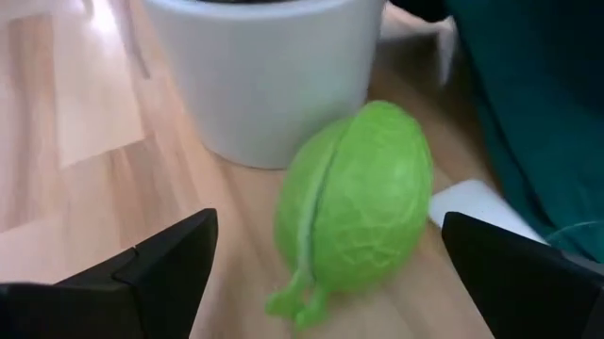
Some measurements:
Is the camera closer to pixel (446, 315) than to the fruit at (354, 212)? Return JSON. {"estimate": false}
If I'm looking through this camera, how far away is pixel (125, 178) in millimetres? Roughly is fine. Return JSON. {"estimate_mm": 152}
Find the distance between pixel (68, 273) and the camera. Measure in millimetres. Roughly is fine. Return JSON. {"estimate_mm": 124}
